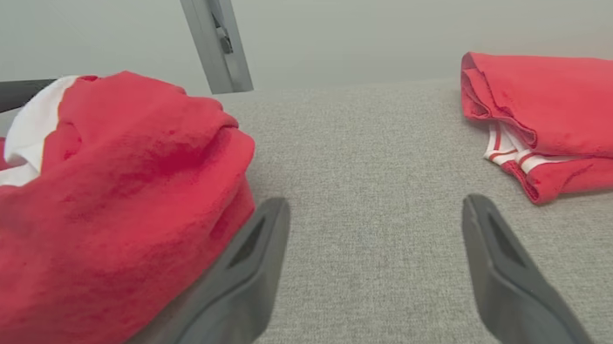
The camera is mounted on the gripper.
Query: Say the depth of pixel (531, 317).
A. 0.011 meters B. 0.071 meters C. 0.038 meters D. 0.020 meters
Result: B
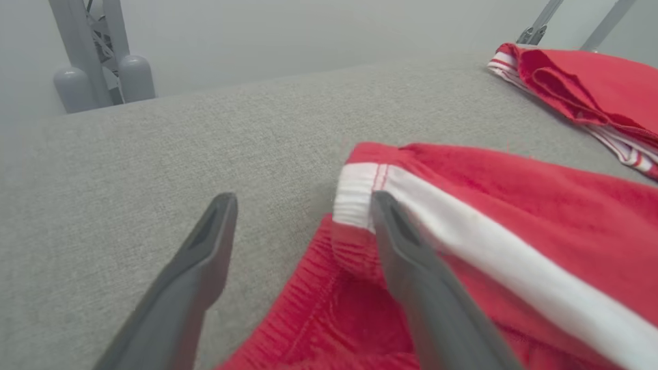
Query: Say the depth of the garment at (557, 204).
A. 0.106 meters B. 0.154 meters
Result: A
